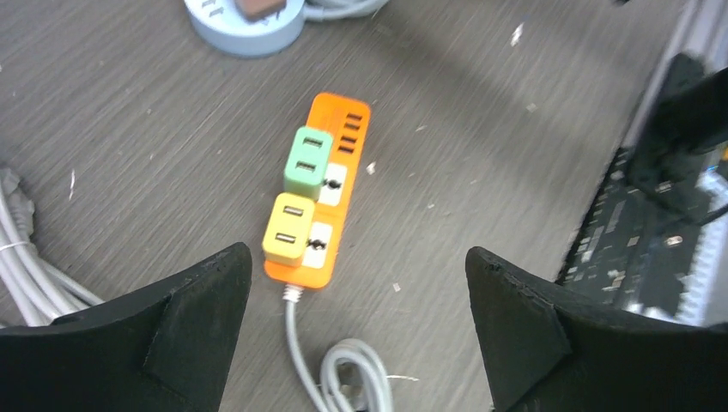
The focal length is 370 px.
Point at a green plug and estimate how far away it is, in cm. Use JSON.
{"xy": [306, 163], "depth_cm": 24.4}
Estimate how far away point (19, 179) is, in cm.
28.4
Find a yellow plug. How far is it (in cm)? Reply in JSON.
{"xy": [292, 215], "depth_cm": 23.4}
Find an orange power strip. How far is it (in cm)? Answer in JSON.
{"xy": [340, 115], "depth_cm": 30.8}
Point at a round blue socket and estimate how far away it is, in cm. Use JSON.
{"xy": [246, 39], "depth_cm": 32.2}
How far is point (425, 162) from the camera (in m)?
0.343
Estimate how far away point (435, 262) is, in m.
0.319
